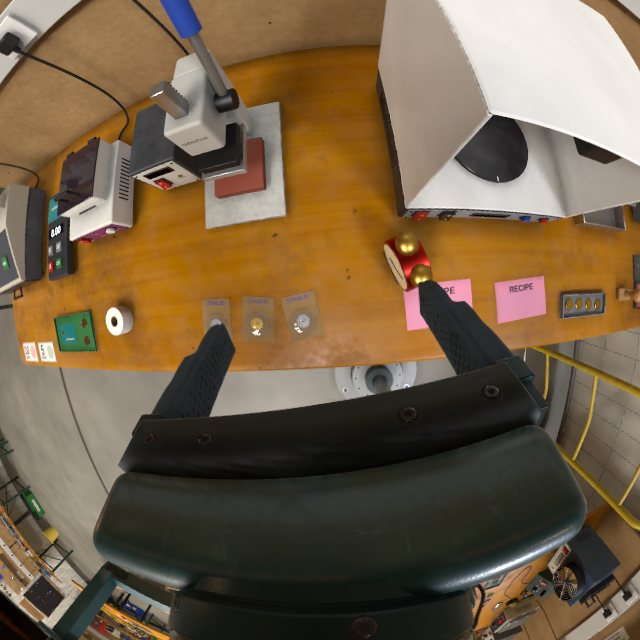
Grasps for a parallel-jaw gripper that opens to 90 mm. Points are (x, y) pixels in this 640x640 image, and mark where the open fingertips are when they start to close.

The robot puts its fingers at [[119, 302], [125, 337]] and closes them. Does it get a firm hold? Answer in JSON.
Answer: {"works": true}

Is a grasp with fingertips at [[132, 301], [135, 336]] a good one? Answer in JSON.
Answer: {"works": false, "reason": "slips"}

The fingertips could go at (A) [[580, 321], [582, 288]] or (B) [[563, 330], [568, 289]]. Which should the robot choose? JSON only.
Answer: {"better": "A", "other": "off_balance"}

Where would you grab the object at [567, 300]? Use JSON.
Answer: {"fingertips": [[582, 320], [583, 288]]}

